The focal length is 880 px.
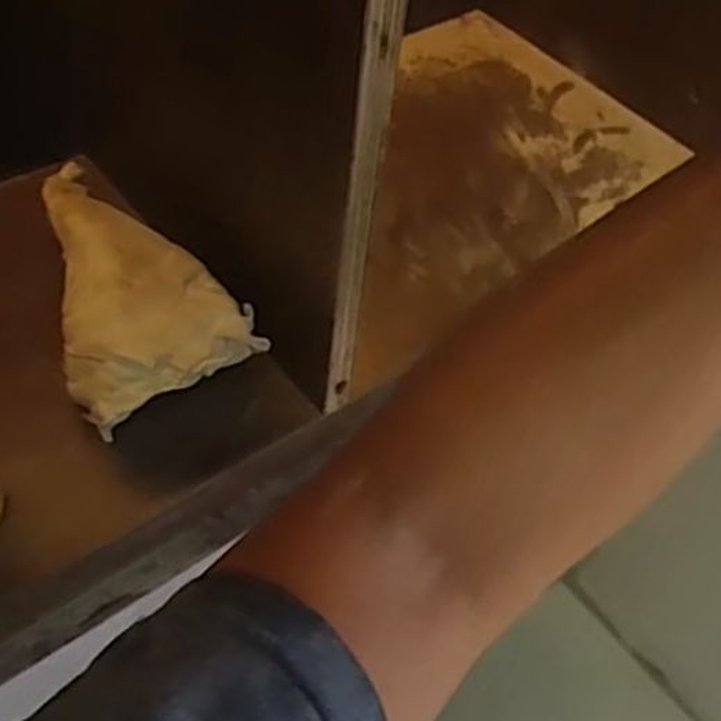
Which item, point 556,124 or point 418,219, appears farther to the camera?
point 556,124

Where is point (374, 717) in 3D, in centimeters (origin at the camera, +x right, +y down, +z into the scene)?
(0.4, 9.7, 23.7)

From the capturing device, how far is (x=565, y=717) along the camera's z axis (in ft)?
3.08

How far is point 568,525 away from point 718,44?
381 mm

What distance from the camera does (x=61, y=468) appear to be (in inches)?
15.80

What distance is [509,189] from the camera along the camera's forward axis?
0.56m

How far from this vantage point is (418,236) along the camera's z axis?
1.714ft

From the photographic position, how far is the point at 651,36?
577 millimetres

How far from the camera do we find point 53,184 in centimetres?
46.6

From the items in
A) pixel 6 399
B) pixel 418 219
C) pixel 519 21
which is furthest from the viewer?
pixel 519 21

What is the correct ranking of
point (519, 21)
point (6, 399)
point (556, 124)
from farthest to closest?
1. point (519, 21)
2. point (556, 124)
3. point (6, 399)

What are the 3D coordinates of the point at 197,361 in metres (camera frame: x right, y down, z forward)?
(-0.070, 0.001, 0.377)

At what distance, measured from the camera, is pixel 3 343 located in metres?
0.46

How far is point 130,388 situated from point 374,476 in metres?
0.15

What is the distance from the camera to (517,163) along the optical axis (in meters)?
0.59

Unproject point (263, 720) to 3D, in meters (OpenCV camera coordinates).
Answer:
(-0.025, 0.091, 0.220)

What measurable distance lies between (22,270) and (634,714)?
2.579 ft

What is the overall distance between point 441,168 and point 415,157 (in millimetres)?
18

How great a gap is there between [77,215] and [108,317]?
6.8cm

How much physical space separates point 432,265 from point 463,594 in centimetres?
27.1

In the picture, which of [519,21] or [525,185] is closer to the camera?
[525,185]

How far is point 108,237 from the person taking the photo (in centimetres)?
41.9

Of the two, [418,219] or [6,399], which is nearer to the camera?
[6,399]
